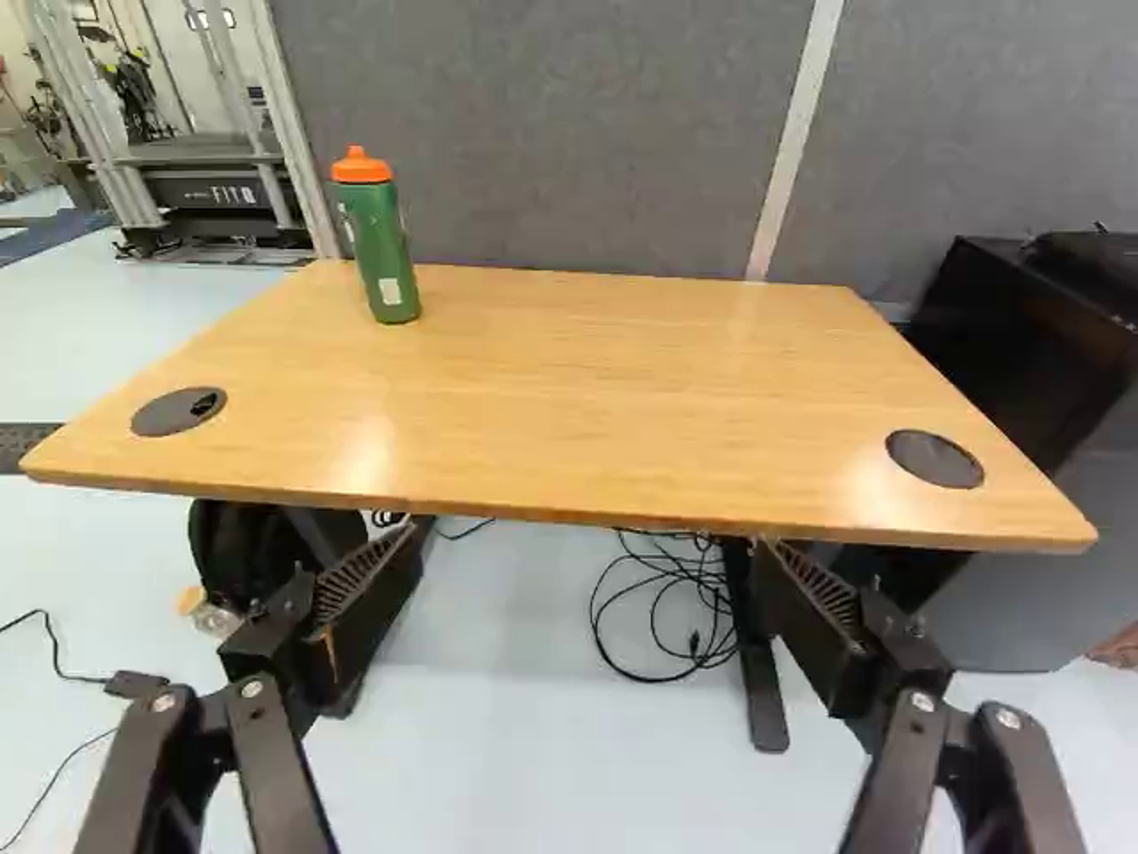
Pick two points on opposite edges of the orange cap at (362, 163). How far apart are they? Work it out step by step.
Physical size ≈ 6.5 cm
Edge pixels: (333, 163), (386, 163)
Size in pixels = 386 - 333 = 53 px
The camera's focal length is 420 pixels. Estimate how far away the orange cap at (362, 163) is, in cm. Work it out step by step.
Distance = focal length × physical size / size in pixels = 420 × 6.5 / 53 = 51.5 cm
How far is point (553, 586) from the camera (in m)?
1.056
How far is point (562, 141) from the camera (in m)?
0.725
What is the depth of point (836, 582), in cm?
14.3
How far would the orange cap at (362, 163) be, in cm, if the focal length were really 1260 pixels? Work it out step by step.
Distance = focal length × physical size / size in pixels = 1260 × 6.5 / 53 = 154.5 cm
